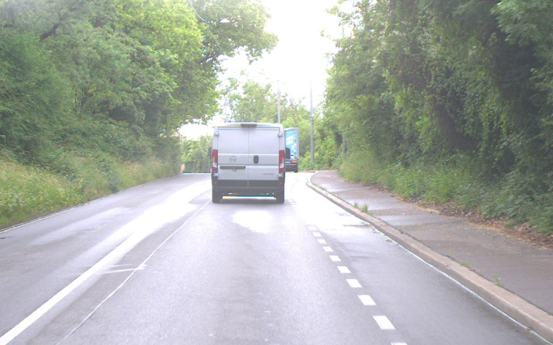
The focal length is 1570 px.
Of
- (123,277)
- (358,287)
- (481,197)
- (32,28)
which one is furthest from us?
(32,28)

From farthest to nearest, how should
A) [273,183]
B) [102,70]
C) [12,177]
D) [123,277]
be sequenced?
[102,70], [273,183], [12,177], [123,277]

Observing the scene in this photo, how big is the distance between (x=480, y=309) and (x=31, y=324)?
14.4 feet

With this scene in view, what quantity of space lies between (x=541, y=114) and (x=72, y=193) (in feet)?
70.2

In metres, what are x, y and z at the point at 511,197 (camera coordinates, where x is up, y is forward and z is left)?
(-0.46, 28.94, -4.33)

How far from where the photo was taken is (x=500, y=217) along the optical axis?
2848 cm

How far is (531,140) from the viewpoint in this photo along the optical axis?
26244 mm

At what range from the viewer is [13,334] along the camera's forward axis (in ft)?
43.6

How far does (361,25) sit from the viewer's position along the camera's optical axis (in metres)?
49.0

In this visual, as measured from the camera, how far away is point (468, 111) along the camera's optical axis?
32891 mm

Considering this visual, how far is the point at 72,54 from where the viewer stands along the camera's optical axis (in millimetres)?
56885

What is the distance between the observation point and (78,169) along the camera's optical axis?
52706 millimetres

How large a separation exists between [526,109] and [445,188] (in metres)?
11.1

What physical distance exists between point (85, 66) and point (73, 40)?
4702 mm

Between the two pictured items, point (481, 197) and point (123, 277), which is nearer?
point (123, 277)

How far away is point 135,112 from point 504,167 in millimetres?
45494

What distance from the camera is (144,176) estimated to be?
71322 millimetres

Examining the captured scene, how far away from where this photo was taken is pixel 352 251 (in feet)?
76.7

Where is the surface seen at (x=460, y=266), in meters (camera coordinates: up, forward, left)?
(-1.14, 19.01, -2.23)

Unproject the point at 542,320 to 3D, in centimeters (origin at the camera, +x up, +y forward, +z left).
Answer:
(-125, 1327, -225)

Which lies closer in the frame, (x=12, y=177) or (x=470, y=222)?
(x=470, y=222)

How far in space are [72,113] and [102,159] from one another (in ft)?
20.6

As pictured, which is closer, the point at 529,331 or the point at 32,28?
the point at 529,331
